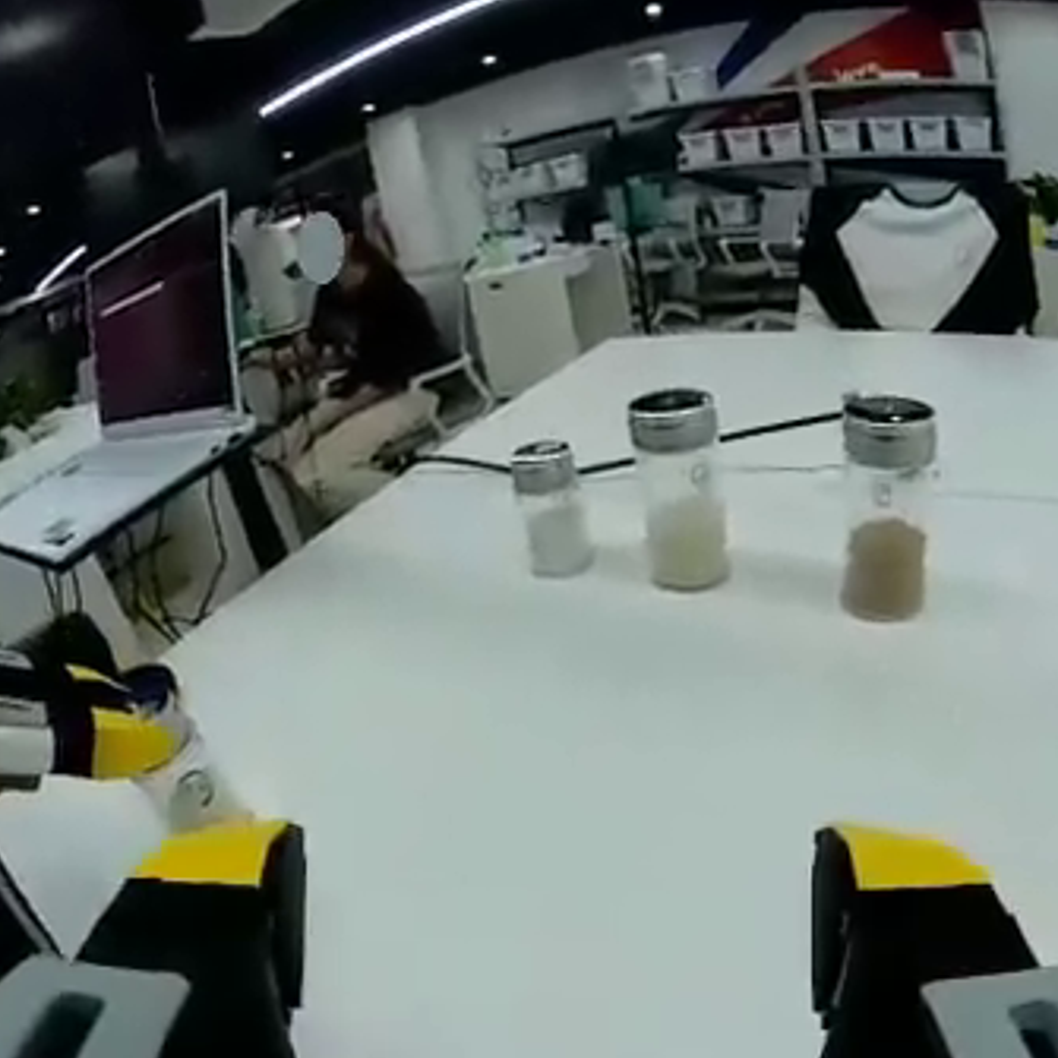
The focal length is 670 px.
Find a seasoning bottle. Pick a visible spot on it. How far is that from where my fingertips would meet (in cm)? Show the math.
Where the fingertips would meet: at (612, 807), depth ≈ 12.8 cm
Seasoning bottle: at (674, 424), depth ≈ 38.9 cm
Forward = object depth - fingertip depth = 38.9 - 12.8 = 26.1 cm
Right of the fingertips ≈ 5.9 cm
Down from the fingertips ≈ -12.2 cm
Total distance = √(forward² + right² + down²) = √(26.1² + 5.9² + (-12.2)²) = 29.4 cm
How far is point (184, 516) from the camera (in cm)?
204.7
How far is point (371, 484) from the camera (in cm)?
209.2
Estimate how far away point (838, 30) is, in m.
3.46
